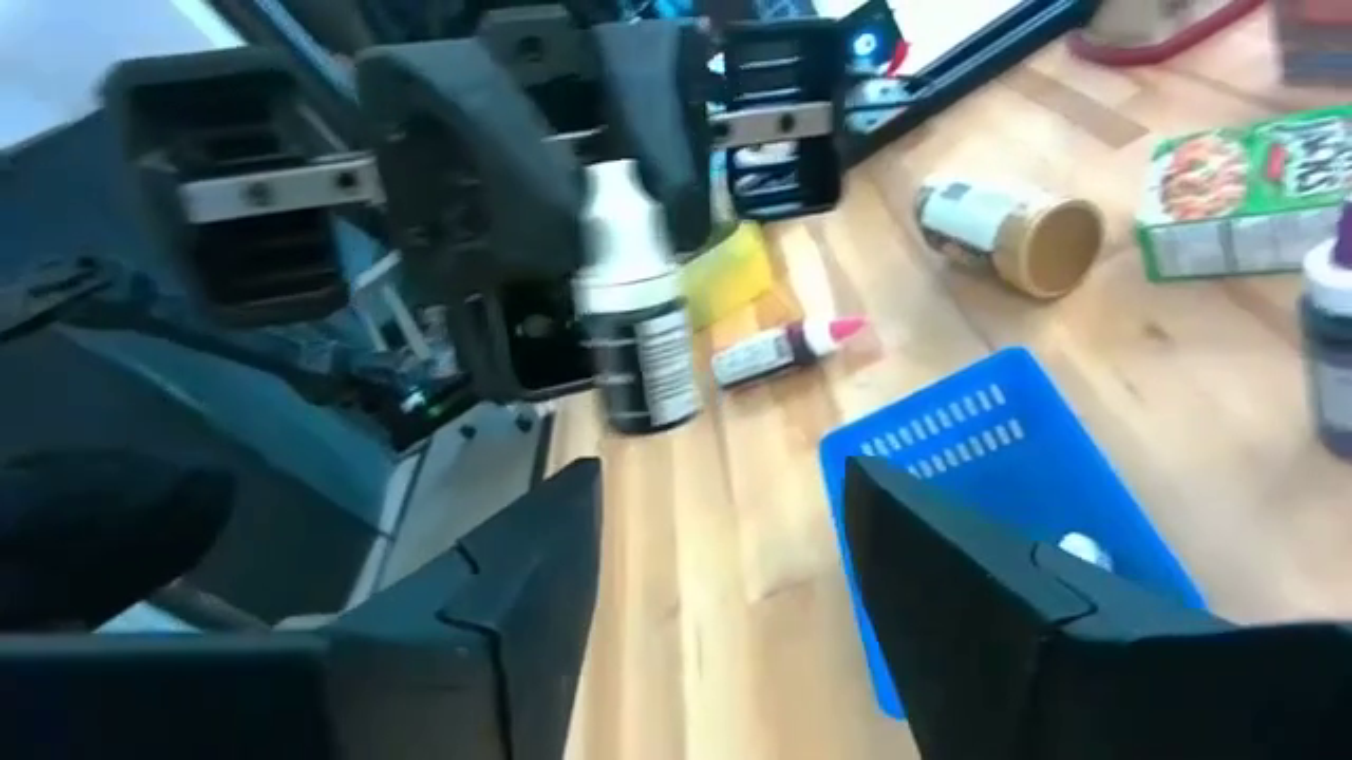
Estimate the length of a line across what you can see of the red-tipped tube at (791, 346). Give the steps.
True size ≈ 11.6 cm
Opposite edges: (712, 369), (865, 326)
Apparent size = √((865 - 712)² + (369 - 326)²) = 159 px
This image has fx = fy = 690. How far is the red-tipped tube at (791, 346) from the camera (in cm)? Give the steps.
Distance from the camera = focal length × true size / apparent size = 690 × 11.6 / 159 = 50.3 cm
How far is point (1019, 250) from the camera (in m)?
0.389
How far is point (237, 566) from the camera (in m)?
2.200
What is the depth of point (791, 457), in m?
0.458
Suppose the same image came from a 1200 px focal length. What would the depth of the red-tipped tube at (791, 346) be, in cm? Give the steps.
Distance from the camera = focal length × true size / apparent size = 1200 × 11.6 / 159 = 87.5 cm
